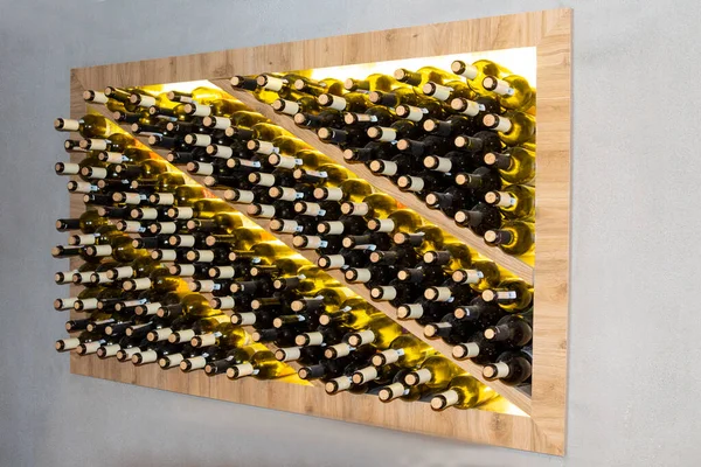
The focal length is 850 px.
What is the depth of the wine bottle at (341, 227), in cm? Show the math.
Edge pixels: (316, 230), (366, 223)
Physical size ≈ 11.6 cm
Size in pixels = √((366 - 316)² + (230 - 223)²) = 50 px
Distance from the camera = focal length · physical size / size in pixels = 850 · 11.6 / 50 = 197.2 cm
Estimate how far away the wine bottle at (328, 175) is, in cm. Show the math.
Edge pixels: (293, 177), (355, 175)
Physical size ≈ 14.9 cm
Size in pixels = √((355 - 293)² + (177 - 175)²) = 62 px
Distance from the camera = focal length · physical size / size in pixels = 850 · 14.9 / 62 = 204.3 cm
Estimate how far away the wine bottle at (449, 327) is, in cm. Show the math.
Edge pixels: (427, 323), (472, 335)
Physical size ≈ 9.8 cm
Size in pixels = √((472 - 427)² + (335 - 323)²) = 47 px
Distance from the camera = focal length · physical size / size in pixels = 850 · 9.8 / 47 = 177.2 cm
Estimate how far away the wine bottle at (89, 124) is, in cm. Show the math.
Edge pixels: (54, 126), (119, 126)
Physical size ≈ 19.3 cm
Size in pixels = 119 - 54 = 65 px
Distance from the camera = focal length · physical size / size in pixels = 850 · 19.3 / 65 = 252.4 cm
